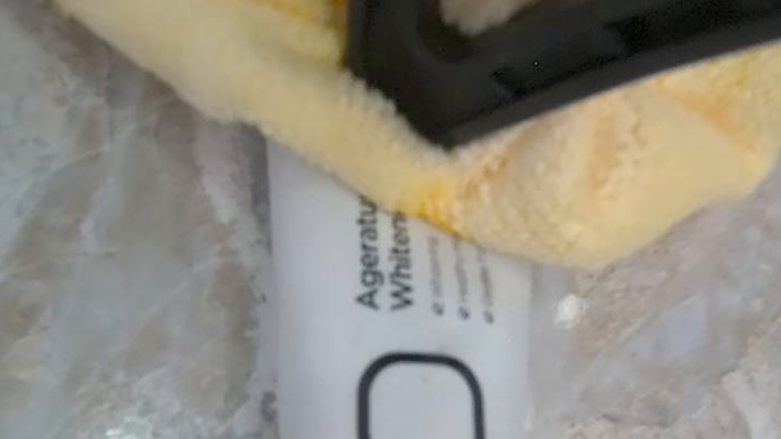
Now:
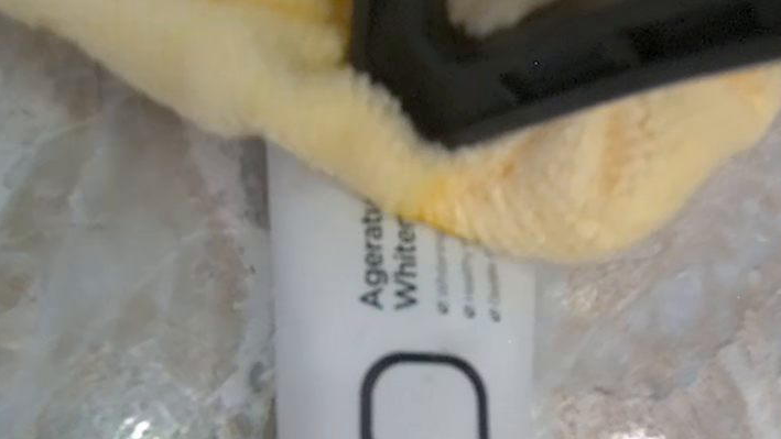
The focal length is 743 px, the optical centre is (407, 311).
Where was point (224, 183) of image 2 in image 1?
[235, 212]
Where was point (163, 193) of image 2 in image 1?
[175, 221]
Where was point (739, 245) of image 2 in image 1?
[742, 273]
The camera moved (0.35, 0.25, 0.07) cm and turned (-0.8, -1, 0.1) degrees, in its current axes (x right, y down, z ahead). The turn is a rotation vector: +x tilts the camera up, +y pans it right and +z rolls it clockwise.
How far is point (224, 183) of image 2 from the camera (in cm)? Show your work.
Same point in image 1: (235, 212)
Lens distortion: small, but non-square pixels can throw off triangulation
Estimated depth ≈ 11.2 cm
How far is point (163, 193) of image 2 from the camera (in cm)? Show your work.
Same point in image 1: (175, 221)
Lens distortion: small
With the camera's turn undone = (175, 221) rotated by (0.8, 1, -0.1) degrees = (189, 211)
Shift in x = 189 - 163 = 26 px
Pixels from centre = 189 - 407 = -218 px
Depth = (focal length · move right - pixels from centre · move ahead) / shift = (743 · 0.35 - (-218) · 0.07) / 26 = (260.05 - (-15.26)) / 26 = 275.31 / 26 = 10.6 cm
